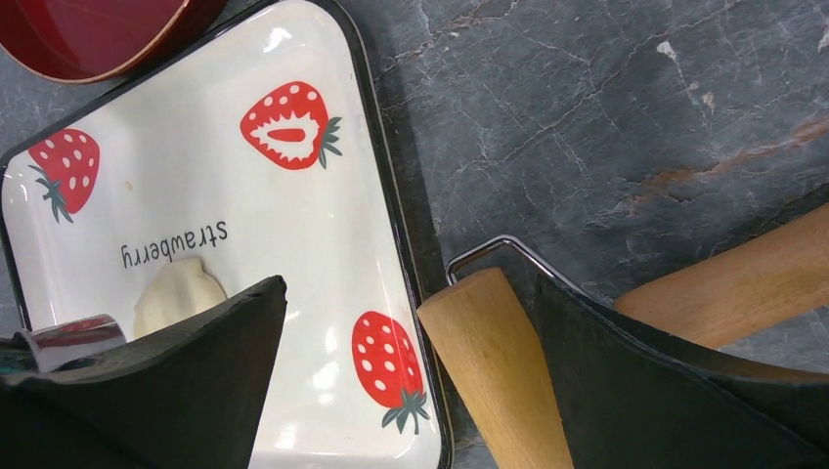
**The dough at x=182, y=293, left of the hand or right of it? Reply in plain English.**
The lateral correction needed for the dough at x=182, y=293 is to the left.

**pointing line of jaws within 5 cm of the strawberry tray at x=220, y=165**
Nope.

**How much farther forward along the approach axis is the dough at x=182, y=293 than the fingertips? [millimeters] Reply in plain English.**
The forward distance from the fingertips along the tool axis to the dough at x=182, y=293 is 62 mm.

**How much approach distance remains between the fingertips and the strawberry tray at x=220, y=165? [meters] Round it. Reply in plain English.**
Projected onto the approach axis, the distance from the fingertips to the strawberry tray at x=220, y=165 comes to 0.11 m.

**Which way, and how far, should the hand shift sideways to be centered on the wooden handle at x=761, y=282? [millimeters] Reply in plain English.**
The TCP must translate sideways to align with the wooden handle at x=761, y=282, by 108 mm to the right.

